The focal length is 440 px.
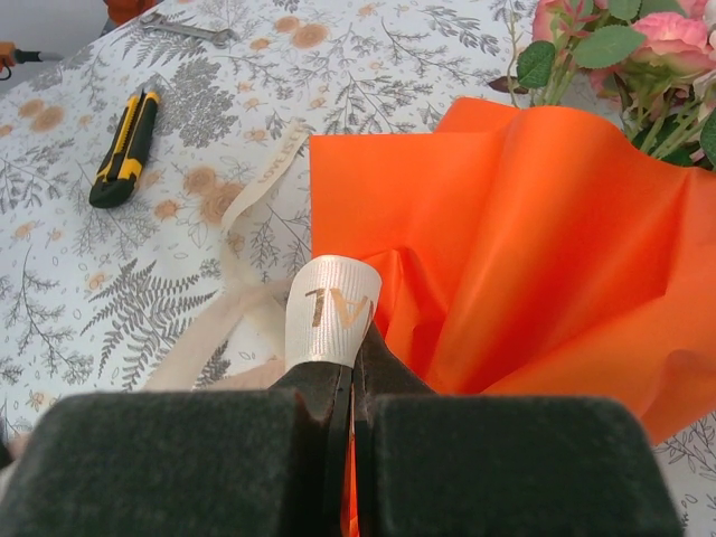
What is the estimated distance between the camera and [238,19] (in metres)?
0.51

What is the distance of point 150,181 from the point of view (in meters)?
0.40

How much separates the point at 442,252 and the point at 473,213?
1.14 inches

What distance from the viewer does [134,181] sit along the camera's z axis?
0.40 m

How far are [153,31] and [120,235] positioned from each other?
305 millimetres

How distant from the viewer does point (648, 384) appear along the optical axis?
0.17 meters

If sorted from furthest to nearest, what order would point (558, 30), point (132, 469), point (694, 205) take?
point (558, 30) > point (694, 205) > point (132, 469)

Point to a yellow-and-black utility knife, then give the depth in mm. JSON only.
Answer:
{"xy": [123, 151], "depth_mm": 407}

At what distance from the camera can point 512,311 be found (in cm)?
20.0

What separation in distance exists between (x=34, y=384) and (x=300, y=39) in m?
0.40

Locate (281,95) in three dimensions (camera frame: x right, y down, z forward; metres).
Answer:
(-0.077, -0.166, 0.426)

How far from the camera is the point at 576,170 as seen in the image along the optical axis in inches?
7.57

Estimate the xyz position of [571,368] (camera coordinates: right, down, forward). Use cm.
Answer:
(8.9, 4.3, 18.4)

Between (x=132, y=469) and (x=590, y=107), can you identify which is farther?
(x=590, y=107)

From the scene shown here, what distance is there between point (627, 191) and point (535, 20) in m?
0.20

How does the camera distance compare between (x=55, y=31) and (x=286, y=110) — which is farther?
(x=55, y=31)

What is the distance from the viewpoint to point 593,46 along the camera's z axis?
0.977 feet

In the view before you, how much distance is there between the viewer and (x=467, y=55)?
40.2 centimetres
